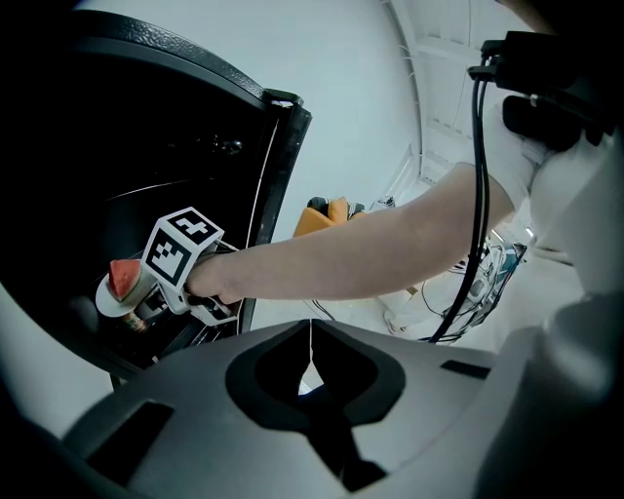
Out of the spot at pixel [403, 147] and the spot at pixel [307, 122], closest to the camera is the spot at pixel [307, 122].
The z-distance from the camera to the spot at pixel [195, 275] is 6.1 inches.
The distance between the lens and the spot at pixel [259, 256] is 7.2 inches.
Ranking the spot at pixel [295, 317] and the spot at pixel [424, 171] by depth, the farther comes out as the spot at pixel [424, 171].
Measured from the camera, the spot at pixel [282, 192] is 11.4 inches away.
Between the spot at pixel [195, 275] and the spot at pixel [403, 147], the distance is 136.7 inches.
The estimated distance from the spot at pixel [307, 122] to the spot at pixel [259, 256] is 9.8 inches.
